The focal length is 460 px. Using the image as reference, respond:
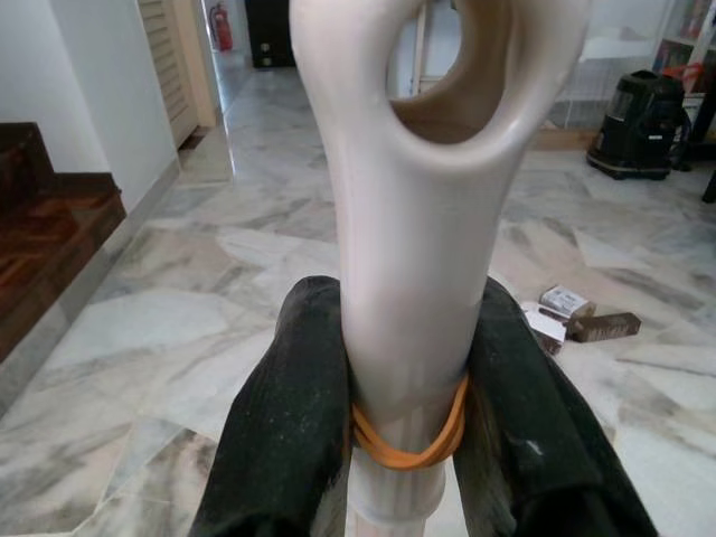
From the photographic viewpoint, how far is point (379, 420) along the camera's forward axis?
0.232 feet

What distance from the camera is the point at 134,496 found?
0.857m

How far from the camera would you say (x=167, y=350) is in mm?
1155

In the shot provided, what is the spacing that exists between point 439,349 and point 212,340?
1.202 meters

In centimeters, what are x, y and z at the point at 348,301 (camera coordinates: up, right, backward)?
(-0.5, -0.2, -6.5)

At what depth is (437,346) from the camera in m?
0.064

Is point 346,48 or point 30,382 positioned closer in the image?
point 346,48

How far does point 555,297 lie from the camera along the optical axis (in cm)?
126.4

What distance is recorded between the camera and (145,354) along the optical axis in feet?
3.771

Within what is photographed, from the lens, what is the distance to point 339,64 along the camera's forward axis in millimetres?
71

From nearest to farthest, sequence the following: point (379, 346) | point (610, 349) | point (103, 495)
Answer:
point (379, 346), point (103, 495), point (610, 349)

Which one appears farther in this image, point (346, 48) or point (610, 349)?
point (610, 349)

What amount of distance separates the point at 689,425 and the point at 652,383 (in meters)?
0.113

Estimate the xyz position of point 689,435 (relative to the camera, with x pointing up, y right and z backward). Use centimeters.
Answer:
(-35.0, 67.3, -94.4)

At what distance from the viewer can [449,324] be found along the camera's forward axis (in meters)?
0.063

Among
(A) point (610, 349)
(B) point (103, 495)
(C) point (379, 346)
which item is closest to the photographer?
(C) point (379, 346)

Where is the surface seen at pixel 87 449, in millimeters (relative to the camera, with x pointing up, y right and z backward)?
(-377, -571, -935)

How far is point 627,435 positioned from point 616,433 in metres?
0.019

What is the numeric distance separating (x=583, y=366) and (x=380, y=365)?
46.50 inches

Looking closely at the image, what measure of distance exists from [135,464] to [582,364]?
3.337 ft

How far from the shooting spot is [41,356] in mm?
1123

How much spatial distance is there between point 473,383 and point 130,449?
1.060 metres

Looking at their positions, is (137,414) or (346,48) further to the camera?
(137,414)
